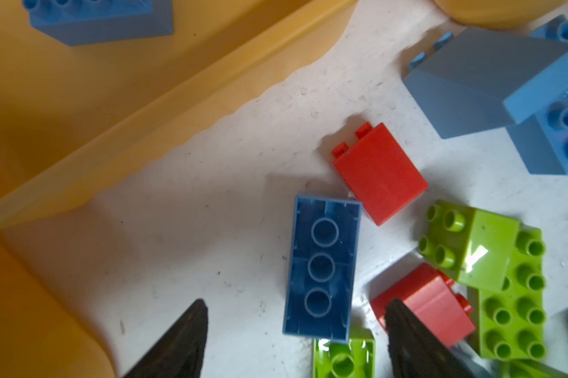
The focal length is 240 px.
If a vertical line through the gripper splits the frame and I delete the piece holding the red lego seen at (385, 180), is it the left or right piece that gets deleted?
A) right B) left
A) right

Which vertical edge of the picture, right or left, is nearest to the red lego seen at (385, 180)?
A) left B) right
B) right

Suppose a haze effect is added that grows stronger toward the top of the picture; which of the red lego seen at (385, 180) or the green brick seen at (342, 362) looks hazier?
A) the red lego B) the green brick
A) the red lego

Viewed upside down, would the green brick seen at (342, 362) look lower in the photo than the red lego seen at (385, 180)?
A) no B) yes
A) no

